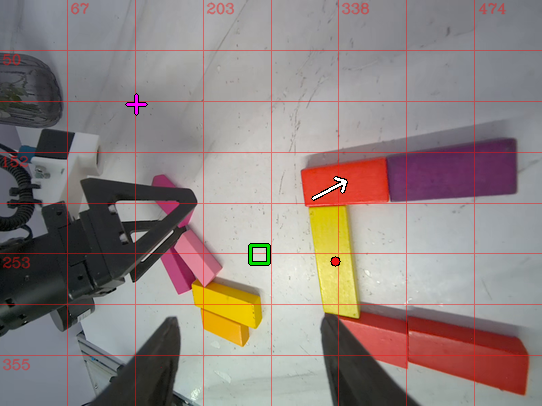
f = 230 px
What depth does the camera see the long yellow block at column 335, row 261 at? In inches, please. Looks like 7.6 in.
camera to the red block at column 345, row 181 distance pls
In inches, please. It's roughly 6.8 in from the lens.
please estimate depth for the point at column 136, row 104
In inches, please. 10.5 in, roughly.
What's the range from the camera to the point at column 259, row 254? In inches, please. Roughly 9.5 in from the viewpoint.
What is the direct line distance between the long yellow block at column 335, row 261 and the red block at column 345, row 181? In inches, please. Straight line: 2.4 in.
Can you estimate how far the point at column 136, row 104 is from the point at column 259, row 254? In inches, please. Just about 9.0 in.
